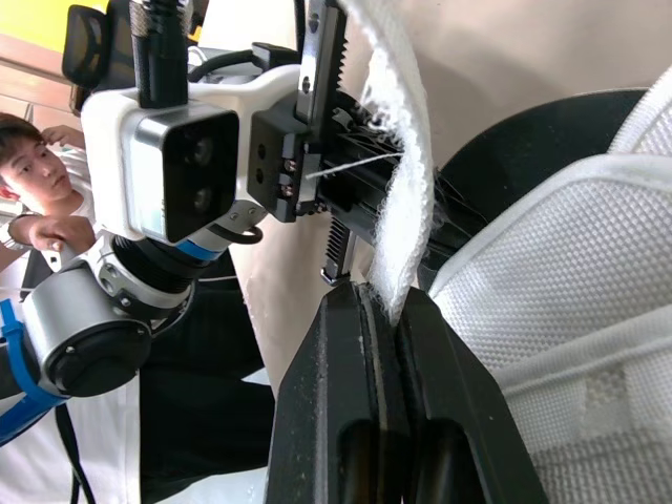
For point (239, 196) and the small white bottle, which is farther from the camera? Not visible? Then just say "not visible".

not visible

what is the distance from camera to point (133, 146) minus the distance to point (398, 453)
Report lengths in cm.

6.1

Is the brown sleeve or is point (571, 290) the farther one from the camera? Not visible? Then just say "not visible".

not visible

Find the person and give the pixel. Not visible? Then just say "not visible".

(30, 177)

